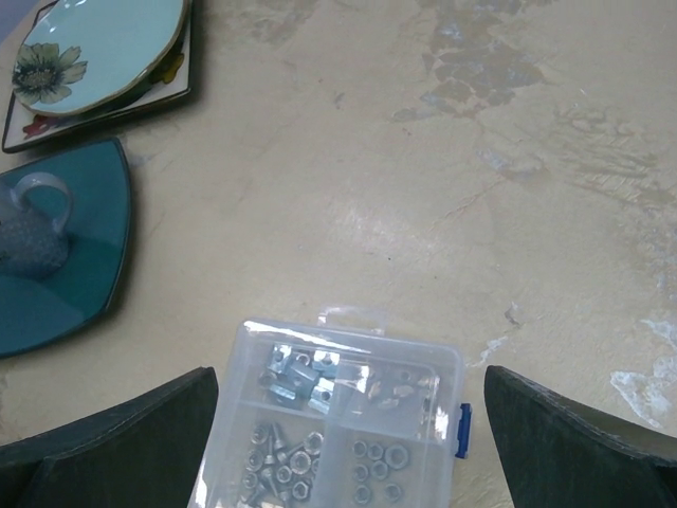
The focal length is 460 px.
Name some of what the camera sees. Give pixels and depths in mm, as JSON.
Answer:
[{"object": "white floral square plate", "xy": [40, 129], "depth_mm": 458}, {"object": "pale green round flowered plate", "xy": [99, 48], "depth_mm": 489}]

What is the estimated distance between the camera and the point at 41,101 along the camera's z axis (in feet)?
1.502

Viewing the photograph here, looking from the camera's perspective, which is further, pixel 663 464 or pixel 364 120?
pixel 364 120

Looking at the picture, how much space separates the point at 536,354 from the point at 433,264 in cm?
8.5

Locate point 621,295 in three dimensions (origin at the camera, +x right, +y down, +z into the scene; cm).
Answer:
(16.6, 2.5, 26.2)

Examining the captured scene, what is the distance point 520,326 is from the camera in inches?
10.73

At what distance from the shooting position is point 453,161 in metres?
0.330

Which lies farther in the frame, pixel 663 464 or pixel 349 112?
pixel 349 112

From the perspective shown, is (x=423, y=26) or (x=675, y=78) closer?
(x=675, y=78)

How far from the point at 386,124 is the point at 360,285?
5.28 inches

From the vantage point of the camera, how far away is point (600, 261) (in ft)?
0.896

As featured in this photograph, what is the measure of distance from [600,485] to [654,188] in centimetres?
26.9

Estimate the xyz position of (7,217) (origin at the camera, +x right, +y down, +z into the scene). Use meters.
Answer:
(-0.232, -0.026, 0.327)

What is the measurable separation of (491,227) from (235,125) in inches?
9.41

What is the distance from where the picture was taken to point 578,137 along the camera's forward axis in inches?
12.19

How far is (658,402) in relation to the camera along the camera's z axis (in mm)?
236

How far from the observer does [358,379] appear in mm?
259

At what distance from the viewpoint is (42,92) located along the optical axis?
0.468 metres
